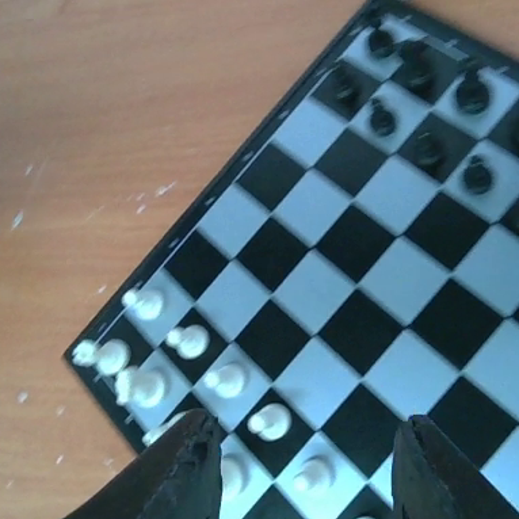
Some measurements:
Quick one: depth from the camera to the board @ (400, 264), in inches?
10.1 inches.
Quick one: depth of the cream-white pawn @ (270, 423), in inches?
9.8 inches.
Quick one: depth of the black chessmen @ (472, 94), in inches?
10.3 inches.
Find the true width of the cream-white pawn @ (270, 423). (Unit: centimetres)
1.9 centimetres.
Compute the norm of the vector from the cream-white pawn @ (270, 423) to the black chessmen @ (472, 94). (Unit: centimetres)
18.8 centimetres.
